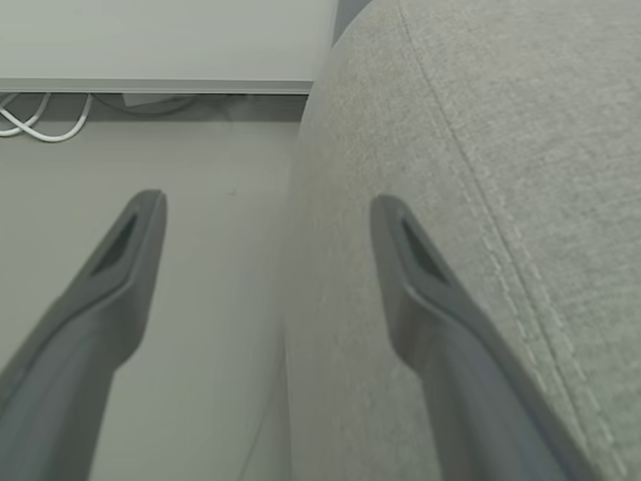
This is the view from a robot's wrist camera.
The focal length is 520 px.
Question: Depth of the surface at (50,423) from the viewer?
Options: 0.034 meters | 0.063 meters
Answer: 0.063 meters

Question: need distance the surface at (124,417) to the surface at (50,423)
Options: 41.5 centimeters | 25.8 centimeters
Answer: 41.5 centimeters

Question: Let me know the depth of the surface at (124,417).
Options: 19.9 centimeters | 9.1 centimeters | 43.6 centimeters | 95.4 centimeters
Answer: 43.6 centimeters

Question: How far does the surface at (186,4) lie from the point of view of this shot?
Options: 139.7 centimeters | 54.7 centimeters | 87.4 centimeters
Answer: 54.7 centimeters

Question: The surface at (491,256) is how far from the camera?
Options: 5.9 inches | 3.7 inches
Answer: 5.9 inches

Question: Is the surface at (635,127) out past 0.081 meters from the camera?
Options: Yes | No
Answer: Yes

